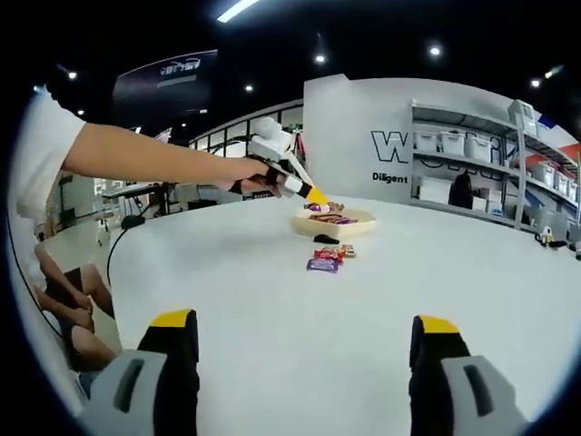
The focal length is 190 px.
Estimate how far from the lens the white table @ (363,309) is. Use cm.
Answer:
approximately 17.6 centimeters
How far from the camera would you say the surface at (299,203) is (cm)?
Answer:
approximately 85.4 centimeters
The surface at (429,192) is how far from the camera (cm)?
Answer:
approximately 172.4 centimeters
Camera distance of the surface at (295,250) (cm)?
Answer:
approximately 32.7 centimeters
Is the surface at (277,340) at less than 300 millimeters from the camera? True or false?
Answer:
true
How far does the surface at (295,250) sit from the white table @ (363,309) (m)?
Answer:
approximately 0.174 meters
